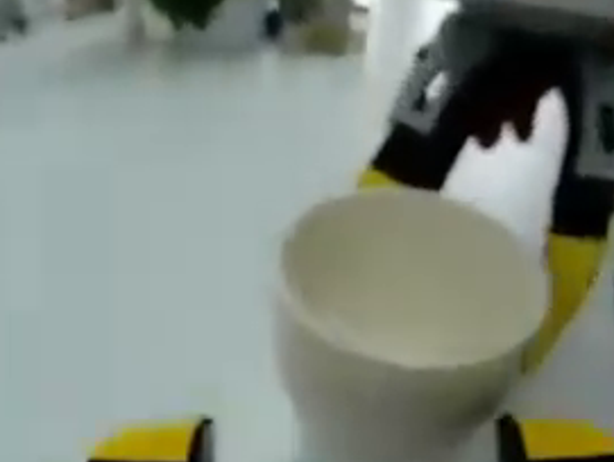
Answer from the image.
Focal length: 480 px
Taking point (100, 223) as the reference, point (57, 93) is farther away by 0.255 m.
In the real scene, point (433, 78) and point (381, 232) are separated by 0.082 m, point to point.
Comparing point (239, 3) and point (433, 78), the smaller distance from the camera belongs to point (433, 78).
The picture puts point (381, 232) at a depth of 0.150 m.
